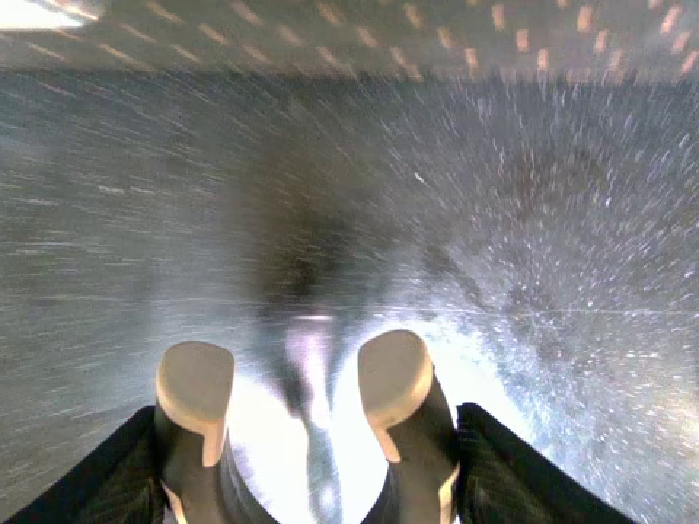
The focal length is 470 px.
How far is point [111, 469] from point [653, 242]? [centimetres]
19.9
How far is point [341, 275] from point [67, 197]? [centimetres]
10.9
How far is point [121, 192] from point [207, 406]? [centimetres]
12.4
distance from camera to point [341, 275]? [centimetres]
18.1
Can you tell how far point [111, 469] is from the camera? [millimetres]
80
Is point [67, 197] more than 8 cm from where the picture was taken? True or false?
True
